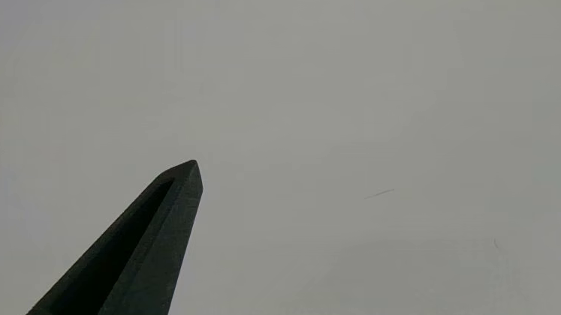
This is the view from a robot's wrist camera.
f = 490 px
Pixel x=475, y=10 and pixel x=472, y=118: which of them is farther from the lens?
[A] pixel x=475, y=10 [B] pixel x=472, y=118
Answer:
A
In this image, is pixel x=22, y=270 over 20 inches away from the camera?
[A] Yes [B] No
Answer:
B
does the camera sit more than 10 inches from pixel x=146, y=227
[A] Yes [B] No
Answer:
B
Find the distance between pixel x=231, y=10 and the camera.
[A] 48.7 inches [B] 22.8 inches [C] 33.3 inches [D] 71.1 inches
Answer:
B
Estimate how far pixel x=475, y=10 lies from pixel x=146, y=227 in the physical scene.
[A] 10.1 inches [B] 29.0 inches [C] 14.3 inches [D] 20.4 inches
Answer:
D
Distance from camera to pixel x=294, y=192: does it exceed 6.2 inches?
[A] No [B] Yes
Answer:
B
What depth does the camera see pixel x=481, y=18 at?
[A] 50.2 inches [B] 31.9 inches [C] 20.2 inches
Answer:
C
